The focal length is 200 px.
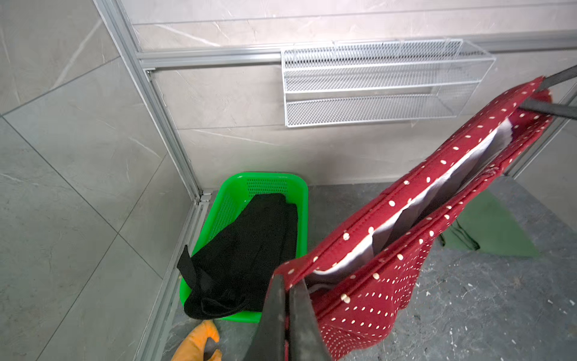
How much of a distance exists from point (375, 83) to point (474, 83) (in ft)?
0.699

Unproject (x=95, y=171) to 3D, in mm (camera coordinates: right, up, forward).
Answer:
(-377, 2, 395)

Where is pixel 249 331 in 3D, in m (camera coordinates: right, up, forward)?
(-0.085, -0.327, 0.443)

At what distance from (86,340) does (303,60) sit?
67.7 cm

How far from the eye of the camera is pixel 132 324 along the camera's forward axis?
1.509 feet

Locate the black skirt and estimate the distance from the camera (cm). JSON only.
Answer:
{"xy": [249, 249], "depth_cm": 54.9}

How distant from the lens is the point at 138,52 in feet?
1.584

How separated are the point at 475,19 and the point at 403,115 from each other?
254 millimetres

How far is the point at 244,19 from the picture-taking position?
1.495ft

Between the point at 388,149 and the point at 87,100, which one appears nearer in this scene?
the point at 87,100

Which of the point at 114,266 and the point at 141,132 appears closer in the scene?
the point at 114,266

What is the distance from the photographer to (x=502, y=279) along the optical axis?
1.634 feet

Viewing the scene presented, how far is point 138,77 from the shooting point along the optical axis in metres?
0.507

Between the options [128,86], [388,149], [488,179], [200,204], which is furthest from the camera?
[200,204]

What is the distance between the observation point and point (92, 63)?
0.399m

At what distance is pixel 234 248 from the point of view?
0.545 meters

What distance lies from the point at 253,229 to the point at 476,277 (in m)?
0.582

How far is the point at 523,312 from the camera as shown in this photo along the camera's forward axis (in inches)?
17.75

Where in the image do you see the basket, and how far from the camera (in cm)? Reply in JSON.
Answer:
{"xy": [301, 194], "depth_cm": 61.6}
